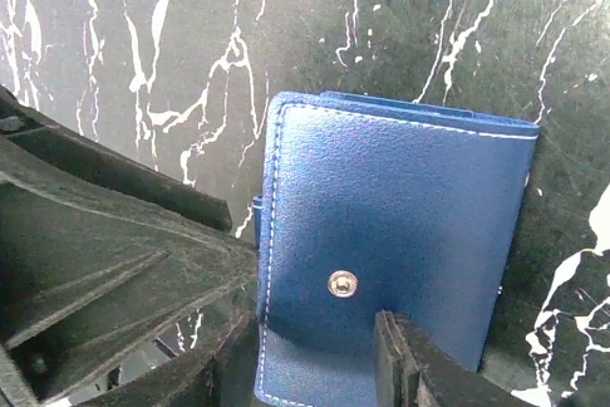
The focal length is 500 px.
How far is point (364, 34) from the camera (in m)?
0.162
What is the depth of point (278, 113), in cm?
12.6
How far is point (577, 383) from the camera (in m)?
0.159
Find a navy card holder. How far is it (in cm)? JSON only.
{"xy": [389, 200], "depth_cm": 13.5}
